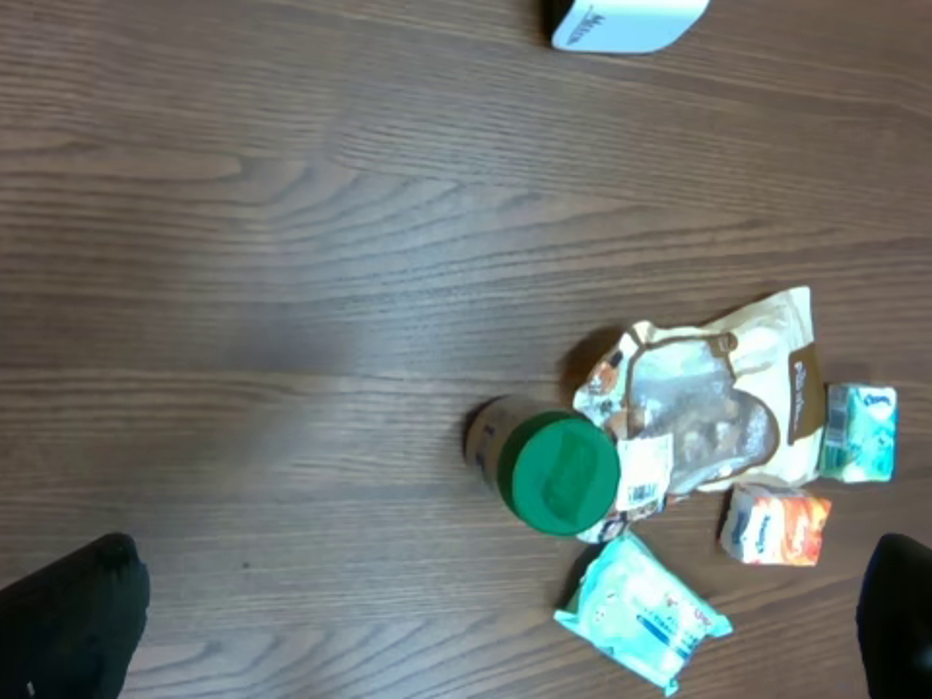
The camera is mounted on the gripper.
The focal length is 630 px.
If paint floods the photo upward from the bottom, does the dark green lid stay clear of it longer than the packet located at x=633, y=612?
Yes

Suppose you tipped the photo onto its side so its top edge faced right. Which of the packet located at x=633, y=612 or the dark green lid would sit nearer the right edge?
The dark green lid

